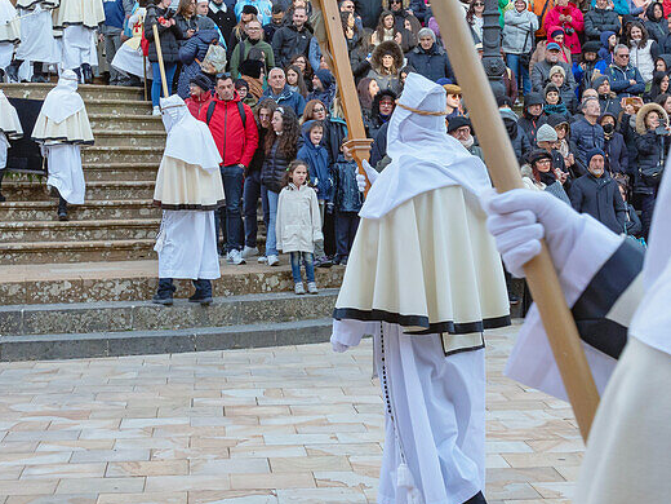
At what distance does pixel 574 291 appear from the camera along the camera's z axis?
6.58 feet

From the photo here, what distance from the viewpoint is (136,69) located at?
647 inches

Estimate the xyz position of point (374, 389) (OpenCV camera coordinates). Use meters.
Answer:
(0.30, 1.05, 8.69)

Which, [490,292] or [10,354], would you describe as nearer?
[490,292]

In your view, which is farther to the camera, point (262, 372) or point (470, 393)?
point (262, 372)

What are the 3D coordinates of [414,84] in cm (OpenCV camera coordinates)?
(36, -75, 503)

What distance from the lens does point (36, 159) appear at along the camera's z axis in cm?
1365

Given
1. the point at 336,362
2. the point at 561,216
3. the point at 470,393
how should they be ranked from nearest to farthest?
the point at 561,216 < the point at 470,393 < the point at 336,362

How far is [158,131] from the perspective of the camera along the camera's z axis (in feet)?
50.1

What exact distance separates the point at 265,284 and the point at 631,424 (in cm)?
1004

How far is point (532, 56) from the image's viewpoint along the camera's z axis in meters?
15.6

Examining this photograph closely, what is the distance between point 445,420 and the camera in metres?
4.80

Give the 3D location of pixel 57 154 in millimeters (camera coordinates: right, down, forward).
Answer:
(-3183, -1122, 12947)

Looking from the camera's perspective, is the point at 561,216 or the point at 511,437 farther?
the point at 511,437

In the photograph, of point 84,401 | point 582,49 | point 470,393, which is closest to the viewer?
point 470,393

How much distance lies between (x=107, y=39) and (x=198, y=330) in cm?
815

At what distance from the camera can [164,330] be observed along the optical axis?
10.5 metres

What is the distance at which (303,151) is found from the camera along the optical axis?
1178 cm

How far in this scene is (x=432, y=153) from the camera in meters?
5.05

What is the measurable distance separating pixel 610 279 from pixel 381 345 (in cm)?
303

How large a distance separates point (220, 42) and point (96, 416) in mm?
7835

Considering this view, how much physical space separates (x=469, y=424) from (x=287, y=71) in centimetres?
888

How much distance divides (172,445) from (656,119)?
26.4 feet
